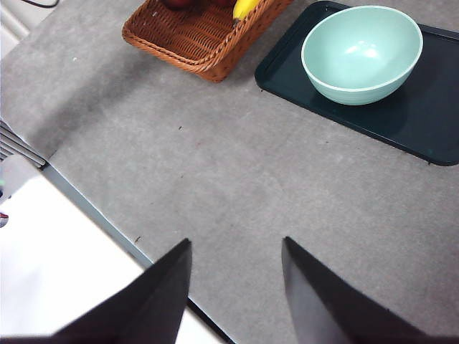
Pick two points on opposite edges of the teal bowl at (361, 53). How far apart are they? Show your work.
Physical span ≈ 12.0 cm
Opposite edges: (309, 80), (417, 26)
Apparent span = √((417 - 309)² + (80 - 26)²) = 121 px
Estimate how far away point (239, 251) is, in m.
0.34
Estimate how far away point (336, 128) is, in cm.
37.3
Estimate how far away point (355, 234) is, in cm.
31.6
